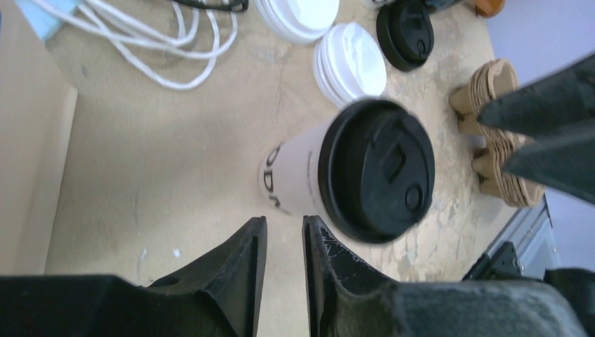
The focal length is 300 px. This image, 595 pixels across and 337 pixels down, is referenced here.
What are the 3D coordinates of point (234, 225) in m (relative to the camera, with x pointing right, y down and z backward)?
(-0.055, 0.043, -0.245)

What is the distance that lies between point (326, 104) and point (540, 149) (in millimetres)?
210

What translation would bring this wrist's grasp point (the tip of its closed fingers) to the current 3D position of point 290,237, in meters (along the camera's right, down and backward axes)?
(-0.002, 0.035, -0.126)

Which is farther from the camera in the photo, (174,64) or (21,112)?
(174,64)

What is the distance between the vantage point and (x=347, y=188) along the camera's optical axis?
15.8cm

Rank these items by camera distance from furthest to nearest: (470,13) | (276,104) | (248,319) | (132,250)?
(470,13), (276,104), (132,250), (248,319)

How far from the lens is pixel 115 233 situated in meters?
0.198

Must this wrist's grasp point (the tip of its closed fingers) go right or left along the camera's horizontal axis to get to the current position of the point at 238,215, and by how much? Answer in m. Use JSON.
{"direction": "left", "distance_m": 0.044}

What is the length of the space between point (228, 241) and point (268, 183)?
14.1cm

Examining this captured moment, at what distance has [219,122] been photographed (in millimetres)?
244

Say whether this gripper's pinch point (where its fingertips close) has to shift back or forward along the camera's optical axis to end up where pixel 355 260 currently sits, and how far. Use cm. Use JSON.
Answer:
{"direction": "back", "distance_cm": 5.8}

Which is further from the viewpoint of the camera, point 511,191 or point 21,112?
point 511,191

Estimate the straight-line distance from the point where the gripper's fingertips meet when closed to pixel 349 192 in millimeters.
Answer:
37

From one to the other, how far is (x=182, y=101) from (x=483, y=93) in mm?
368

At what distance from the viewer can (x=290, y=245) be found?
0.274m

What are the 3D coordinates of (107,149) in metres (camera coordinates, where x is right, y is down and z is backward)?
(-0.129, -0.014, -0.199)

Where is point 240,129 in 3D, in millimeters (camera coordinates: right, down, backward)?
(-52, -35, -255)

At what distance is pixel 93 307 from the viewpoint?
0.032 m

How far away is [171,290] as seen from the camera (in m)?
0.063

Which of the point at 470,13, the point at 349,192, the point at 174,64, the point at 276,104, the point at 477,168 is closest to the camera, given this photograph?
the point at 349,192

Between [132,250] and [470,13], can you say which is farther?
[470,13]

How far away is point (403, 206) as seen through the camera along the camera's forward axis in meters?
0.174

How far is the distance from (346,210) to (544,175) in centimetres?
8.9

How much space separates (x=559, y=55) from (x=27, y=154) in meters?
0.698

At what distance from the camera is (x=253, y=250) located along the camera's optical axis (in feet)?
0.361

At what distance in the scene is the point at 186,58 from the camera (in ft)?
0.763

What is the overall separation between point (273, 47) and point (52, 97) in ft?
0.589
